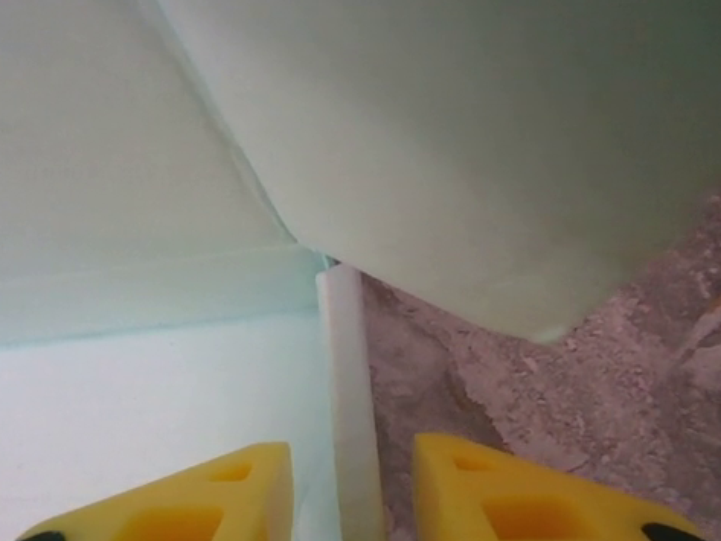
(1) Tell me the distance from the viewpoint to the surface at (668, 529).
Solution: 6.4 centimetres.
(2) The surface at (419, 358) nearer to the lens than the surface at (509, 534)?
Solution: Nope.
(3) Based on this photo, what's the distance between the surface at (125, 413) and the surface at (476, 396)?
Solution: 7.4 centimetres.
(4) How much distance separates the camera from the surface at (583, 531)?
Solution: 6.8 centimetres.
(5) distance camera the surface at (715, 343)
Solution: 12.5 centimetres.
